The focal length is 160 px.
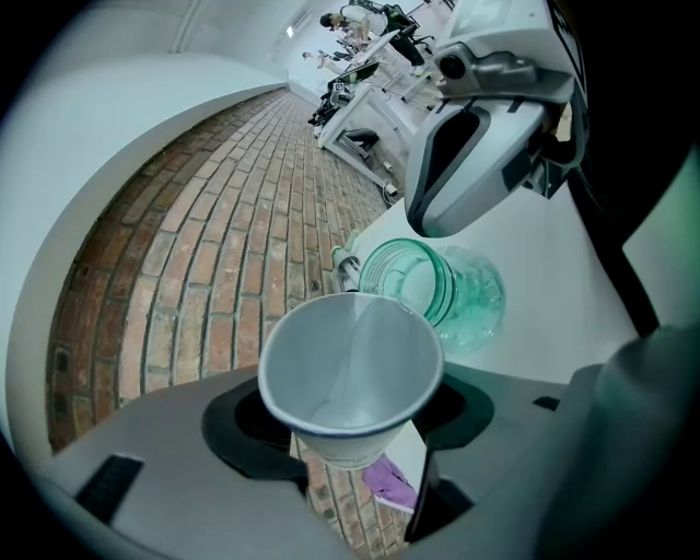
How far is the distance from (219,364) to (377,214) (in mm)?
1185

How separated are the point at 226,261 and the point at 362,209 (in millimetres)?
863

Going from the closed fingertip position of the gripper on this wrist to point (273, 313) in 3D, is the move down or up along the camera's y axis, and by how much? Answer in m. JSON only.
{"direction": "down", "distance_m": 0.031}

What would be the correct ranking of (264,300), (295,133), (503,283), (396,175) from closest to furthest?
(503,283) → (264,300) → (295,133) → (396,175)

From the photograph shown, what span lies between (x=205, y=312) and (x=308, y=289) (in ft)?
0.89

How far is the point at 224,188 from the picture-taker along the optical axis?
423 mm

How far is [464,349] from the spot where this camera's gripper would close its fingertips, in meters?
0.24

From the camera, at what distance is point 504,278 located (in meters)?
0.22

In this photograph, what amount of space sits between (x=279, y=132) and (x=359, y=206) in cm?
75.8

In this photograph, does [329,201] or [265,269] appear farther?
[329,201]

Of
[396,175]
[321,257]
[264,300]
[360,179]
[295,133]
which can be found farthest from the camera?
[396,175]

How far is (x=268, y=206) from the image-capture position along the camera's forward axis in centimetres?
51.8

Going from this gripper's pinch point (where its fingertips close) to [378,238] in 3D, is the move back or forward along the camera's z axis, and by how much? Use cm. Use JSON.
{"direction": "forward", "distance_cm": 33.9}

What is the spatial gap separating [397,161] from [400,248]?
6.159ft

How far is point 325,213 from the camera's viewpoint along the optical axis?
717mm

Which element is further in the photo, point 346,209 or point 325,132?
point 325,132

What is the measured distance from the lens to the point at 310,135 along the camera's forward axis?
1172 mm

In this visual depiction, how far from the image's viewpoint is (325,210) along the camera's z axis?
729 millimetres

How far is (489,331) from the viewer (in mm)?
220

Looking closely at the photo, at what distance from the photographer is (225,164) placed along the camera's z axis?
463mm

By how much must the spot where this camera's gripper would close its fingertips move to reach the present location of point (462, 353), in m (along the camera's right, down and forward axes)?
(0.188, 0.079, 0.135)

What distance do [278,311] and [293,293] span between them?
0.07 meters

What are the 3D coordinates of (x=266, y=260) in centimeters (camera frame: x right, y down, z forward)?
(-23.1, -4.9, 42.5)

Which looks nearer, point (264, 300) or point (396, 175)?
point (264, 300)

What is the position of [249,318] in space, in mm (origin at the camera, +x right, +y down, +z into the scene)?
(-225, 90, 332)

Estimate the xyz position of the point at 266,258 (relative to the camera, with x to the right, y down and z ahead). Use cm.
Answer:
(-23.3, -5.5, 42.8)

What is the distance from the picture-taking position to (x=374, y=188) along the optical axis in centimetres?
145.5
